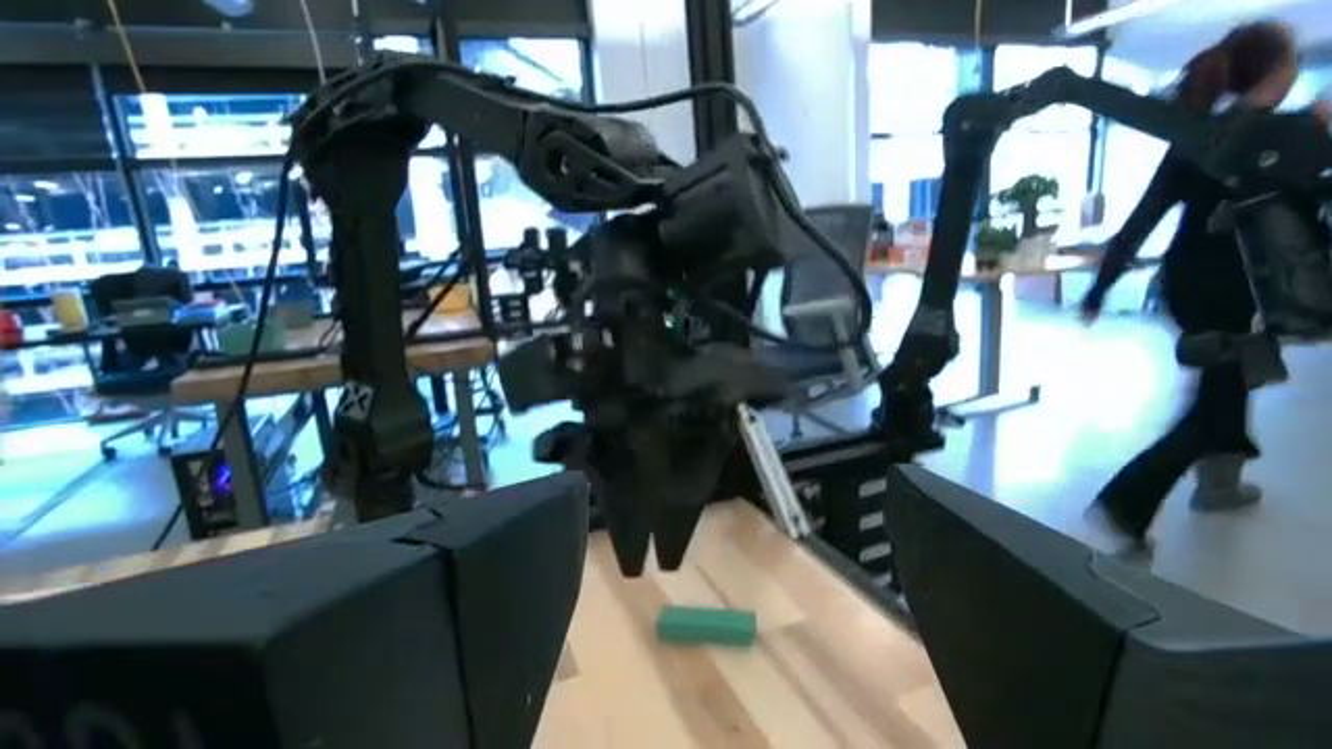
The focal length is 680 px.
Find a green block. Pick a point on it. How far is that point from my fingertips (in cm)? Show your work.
Where the fingertips would meet: pixel (735, 499), depth ~ 11.0 cm
Green block: pixel (704, 623), depth ~ 51.3 cm
Ahead = object depth - fingertip depth = 51.3 - 11.0 = 40.3 cm
Right of the fingertips ~ 1.4 cm
Down from the fingertips ~ 16.5 cm
Distance = sqrt(ahead**2 + right**2 + down**2) = sqrt(40.3**2 + 1.4**2 + 16.5**2) = 43.6 cm
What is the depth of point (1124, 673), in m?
0.057
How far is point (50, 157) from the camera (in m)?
3.431
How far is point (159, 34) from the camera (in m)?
3.604
